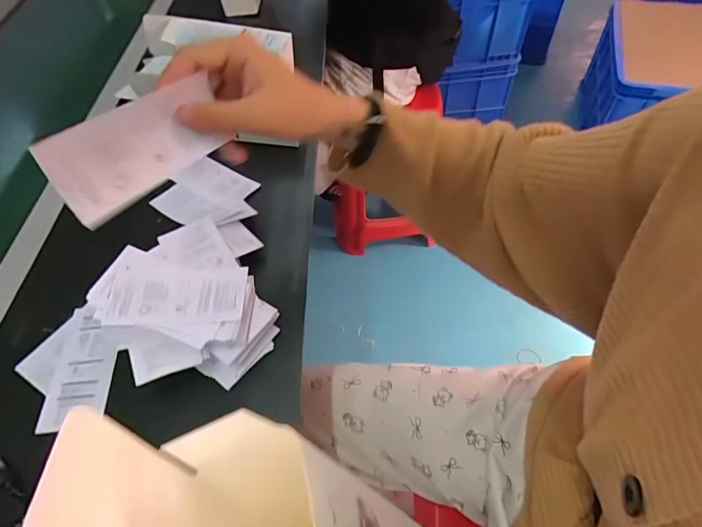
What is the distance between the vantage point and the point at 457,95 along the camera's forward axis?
1374mm

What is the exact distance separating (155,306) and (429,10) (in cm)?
104.1

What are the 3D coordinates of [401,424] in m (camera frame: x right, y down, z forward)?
(0.059, 0.189, 0.482)

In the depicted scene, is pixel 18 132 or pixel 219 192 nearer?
pixel 219 192

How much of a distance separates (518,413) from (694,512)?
250 millimetres

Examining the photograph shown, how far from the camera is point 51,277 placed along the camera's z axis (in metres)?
0.434

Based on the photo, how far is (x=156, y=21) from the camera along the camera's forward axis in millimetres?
616

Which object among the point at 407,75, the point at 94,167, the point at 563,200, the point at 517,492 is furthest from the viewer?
the point at 407,75

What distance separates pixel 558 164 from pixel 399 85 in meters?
0.747

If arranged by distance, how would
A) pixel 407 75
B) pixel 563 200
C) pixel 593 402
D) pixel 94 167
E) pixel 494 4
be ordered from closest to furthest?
pixel 94 167
pixel 593 402
pixel 563 200
pixel 407 75
pixel 494 4

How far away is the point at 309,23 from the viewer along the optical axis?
1022 millimetres

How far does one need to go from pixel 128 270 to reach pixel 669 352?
0.408 meters

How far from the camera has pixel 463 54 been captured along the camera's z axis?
4.208 ft

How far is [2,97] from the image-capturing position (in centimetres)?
112.8

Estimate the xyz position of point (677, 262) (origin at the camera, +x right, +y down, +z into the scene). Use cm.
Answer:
(18.3, 0.0, 22.9)

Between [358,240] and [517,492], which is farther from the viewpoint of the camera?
[358,240]

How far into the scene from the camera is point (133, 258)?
37.9cm

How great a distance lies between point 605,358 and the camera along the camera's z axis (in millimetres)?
280

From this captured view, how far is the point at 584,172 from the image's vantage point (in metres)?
0.302

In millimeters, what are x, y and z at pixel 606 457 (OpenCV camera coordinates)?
(168, 127, 268)

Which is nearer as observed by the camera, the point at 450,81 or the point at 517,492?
the point at 517,492

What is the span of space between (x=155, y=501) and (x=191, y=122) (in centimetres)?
22.5

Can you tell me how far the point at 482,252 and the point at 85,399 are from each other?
405 millimetres
